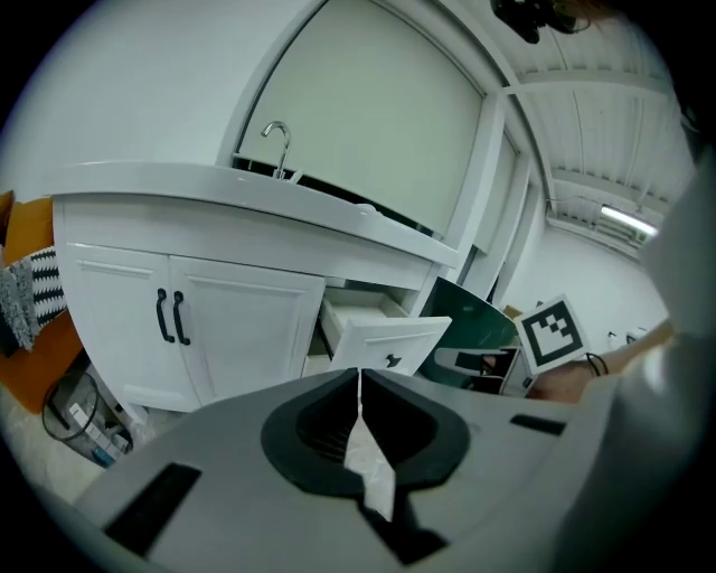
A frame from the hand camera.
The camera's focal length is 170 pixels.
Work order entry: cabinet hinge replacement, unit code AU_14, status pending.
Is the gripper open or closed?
I can't tell for sure.
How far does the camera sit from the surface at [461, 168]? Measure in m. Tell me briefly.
It's 1.149 meters away.
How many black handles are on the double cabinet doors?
Two
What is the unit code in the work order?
The unit code is AU_14.
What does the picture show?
A fisheye view over a gripper shows a white kitchen counter with a faucet, cabinet doors and a pulled-out drawer, with orange seating at the left and a printed square marker at the right.
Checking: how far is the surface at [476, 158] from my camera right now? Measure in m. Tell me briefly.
I'd say 1.104 meters.
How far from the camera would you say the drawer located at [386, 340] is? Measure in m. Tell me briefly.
Around 0.302 meters.
